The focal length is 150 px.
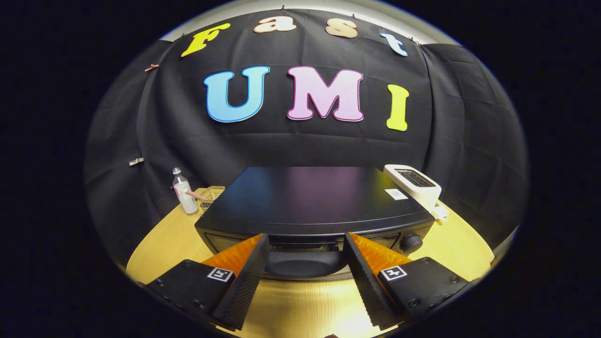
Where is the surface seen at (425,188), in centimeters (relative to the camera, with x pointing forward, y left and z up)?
(29.0, -29.5, -3.8)

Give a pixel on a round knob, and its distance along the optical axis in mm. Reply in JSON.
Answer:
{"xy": [411, 241], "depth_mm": 153}

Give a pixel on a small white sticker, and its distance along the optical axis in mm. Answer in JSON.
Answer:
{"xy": [396, 194], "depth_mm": 216}

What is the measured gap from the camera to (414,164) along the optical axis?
802mm

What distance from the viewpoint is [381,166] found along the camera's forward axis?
2.517 feet

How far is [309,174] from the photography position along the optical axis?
293 mm

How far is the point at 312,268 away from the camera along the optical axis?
0.385 ft

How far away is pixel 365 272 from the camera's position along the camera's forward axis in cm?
7.3

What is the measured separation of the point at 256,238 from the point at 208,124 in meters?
0.674

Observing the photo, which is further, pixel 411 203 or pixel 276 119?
pixel 276 119

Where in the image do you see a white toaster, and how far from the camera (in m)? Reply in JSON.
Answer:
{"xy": [413, 184], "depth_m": 0.339}

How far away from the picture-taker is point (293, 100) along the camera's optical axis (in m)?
0.596

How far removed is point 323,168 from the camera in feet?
1.061

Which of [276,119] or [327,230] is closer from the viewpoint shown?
[327,230]

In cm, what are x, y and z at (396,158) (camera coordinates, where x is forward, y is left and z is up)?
(76.3, -52.1, 11.0)

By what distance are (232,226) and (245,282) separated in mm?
95

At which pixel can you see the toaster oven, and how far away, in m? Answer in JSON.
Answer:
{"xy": [310, 199], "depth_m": 0.208}

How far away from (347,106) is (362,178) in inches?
20.55

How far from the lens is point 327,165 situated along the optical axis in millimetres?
724

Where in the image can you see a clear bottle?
[181, 189]

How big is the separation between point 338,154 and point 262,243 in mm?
649

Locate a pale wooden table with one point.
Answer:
[169,249]

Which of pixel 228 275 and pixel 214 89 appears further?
pixel 214 89
